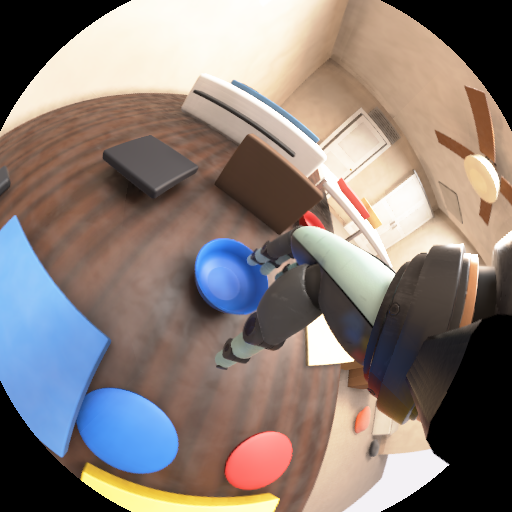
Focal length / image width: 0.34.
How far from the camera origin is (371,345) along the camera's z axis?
0.128ft

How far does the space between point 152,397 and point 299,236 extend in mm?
200

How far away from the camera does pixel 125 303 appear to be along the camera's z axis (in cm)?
14.0

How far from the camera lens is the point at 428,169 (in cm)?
199.8

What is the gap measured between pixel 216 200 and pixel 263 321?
27.4cm

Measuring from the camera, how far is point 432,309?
2.2 centimetres

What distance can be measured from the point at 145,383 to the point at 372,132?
160.49 inches

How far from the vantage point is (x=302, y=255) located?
9.4 cm

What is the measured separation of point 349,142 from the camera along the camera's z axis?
2518mm

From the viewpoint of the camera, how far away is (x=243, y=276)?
0.799ft

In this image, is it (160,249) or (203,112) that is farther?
(203,112)

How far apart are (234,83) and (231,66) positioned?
0.663m

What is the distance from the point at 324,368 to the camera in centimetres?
25.5

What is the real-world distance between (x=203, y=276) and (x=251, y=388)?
0.157m

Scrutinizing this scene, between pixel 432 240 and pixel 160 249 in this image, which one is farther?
pixel 432 240

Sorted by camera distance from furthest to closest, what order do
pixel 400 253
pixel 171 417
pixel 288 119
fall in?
pixel 400 253, pixel 288 119, pixel 171 417

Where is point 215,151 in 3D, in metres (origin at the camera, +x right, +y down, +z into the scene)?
(-0.114, -0.293, 0.411)

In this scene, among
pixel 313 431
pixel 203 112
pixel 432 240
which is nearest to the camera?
pixel 313 431

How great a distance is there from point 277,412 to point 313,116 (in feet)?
13.033

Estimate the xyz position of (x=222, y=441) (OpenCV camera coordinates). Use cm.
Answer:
(-3.8, 21.2, 11.0)

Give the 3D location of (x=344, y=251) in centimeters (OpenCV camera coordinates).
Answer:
(3.9, -0.2, 6.9)

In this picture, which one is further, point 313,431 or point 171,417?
point 313,431

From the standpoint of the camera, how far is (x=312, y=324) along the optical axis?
0.283 meters
